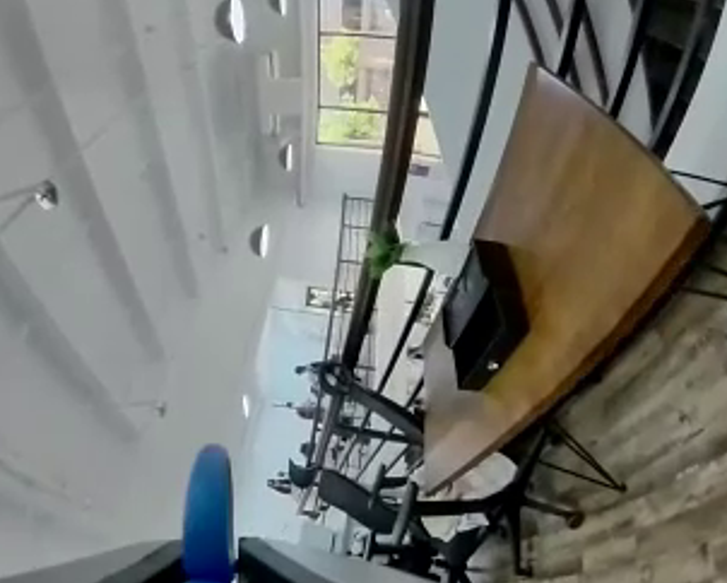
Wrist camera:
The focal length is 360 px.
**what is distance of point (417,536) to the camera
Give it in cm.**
156.8cm

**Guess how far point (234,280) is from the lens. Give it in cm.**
641.5cm

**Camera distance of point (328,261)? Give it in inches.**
282.5in

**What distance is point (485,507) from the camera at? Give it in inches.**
52.6in

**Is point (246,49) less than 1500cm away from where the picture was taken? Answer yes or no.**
Yes

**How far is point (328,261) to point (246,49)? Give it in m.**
4.138m

